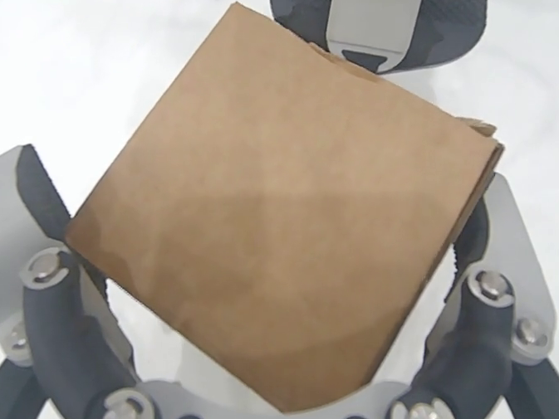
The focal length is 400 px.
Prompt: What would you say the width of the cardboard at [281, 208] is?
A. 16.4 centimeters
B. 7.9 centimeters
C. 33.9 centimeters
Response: B. 7.9 centimeters

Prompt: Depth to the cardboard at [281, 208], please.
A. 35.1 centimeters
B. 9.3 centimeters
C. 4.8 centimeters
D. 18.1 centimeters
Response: B. 9.3 centimeters

